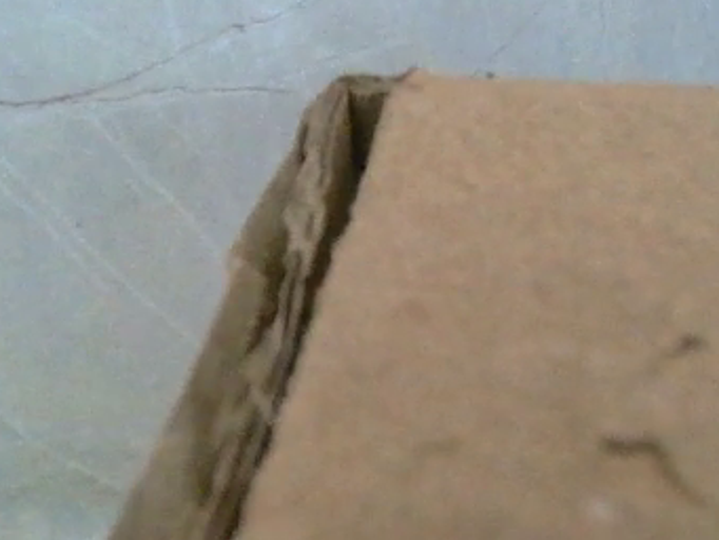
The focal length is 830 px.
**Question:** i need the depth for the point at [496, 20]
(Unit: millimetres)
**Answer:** The point at [496, 20] sits 115 mm from the camera.

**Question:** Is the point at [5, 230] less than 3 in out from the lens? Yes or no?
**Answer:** No.

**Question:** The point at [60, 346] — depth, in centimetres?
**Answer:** The point at [60, 346] has a depth from the camera of 10 cm.

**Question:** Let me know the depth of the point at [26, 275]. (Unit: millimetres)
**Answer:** In this image, the depth of the point at [26, 275] is roughly 94 mm.

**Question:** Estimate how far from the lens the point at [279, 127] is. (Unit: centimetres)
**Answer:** From the viewpoint of this photo, the point at [279, 127] is 10 cm away.

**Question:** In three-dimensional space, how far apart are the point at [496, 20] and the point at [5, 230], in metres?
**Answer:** In the real scene, the point at [496, 20] and the point at [5, 230] are separated by 0.07 m, point to point.

